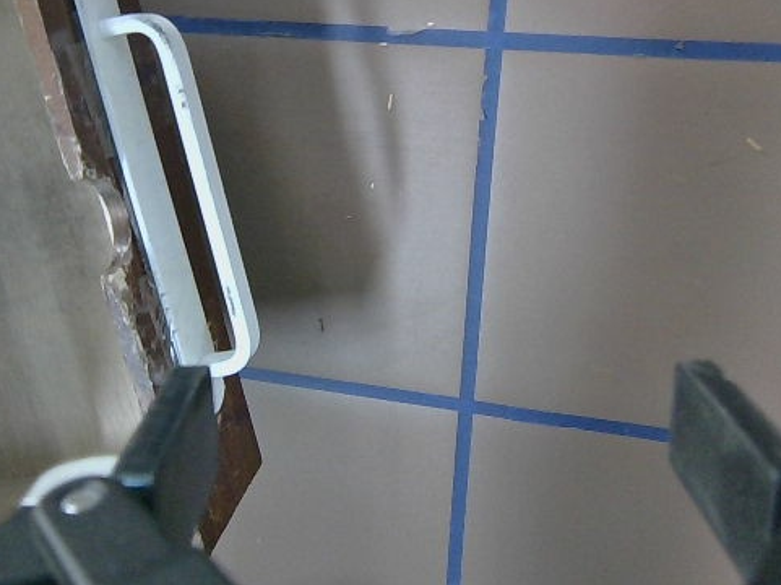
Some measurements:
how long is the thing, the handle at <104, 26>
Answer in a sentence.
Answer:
End to end, the handle at <104, 26> spans about 0.165 m.
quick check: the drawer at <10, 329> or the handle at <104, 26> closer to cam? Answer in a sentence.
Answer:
In the depth comparison of the drawer at <10, 329> and the handle at <104, 26>, the closer one is the handle.
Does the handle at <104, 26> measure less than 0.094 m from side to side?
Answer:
Yep.
